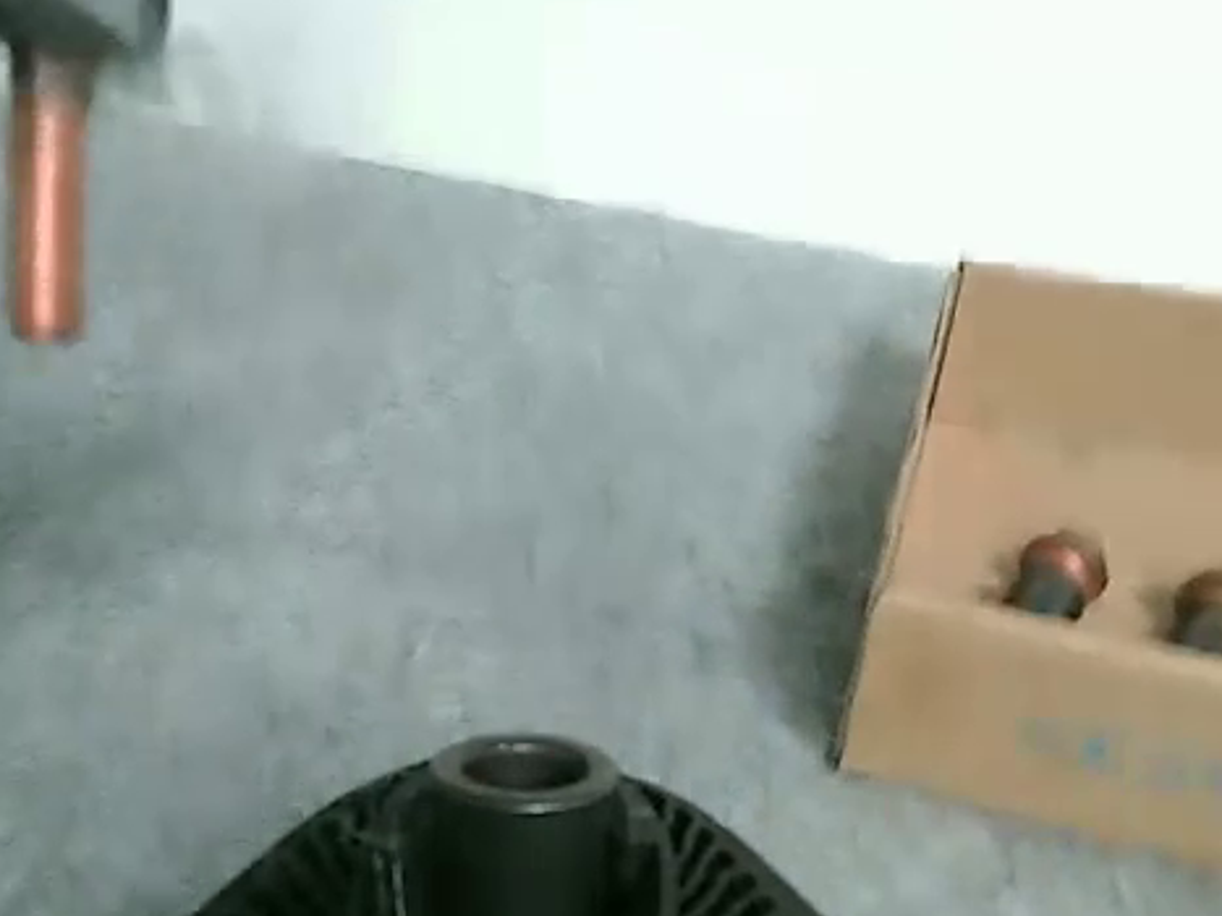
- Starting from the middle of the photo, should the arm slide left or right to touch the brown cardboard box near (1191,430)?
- right
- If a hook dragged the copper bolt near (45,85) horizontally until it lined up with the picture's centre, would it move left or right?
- right
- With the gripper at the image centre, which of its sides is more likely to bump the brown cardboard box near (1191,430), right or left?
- right
